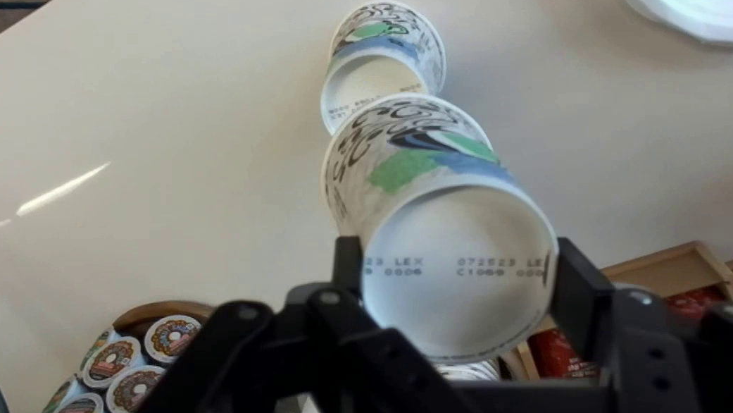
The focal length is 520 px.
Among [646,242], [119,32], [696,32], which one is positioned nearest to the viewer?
[696,32]

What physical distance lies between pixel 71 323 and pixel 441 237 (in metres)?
0.532

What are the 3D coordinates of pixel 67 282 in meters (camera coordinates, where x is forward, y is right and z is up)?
(0.522, -0.306, -0.078)

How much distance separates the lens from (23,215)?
48.8cm

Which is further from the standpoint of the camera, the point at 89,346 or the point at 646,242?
the point at 89,346

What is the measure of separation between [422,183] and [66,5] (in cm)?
37.8

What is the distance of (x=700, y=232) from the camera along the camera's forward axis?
0.429 m

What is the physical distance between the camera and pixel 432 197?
15.0cm

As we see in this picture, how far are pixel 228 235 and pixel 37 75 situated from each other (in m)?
0.204

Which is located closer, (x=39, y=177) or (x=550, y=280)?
(x=550, y=280)

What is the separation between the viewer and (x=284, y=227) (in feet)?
1.522

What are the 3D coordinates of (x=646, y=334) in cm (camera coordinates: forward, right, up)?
(10.2, 5.5, -2.5)

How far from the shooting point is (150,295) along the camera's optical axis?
0.519 metres

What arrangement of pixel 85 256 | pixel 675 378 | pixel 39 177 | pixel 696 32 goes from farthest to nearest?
pixel 85 256, pixel 39 177, pixel 696 32, pixel 675 378

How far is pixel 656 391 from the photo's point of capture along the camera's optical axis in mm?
86

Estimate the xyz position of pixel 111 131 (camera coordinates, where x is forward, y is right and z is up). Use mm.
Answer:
(439, -218, 64)

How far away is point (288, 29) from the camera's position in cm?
38.5

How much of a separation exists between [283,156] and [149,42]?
5.31 inches

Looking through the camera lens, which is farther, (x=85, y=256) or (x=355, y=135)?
(x=85, y=256)

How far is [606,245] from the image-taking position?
0.442 m

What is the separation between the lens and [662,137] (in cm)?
39.5

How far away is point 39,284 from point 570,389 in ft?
1.884

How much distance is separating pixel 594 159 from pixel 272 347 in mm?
363
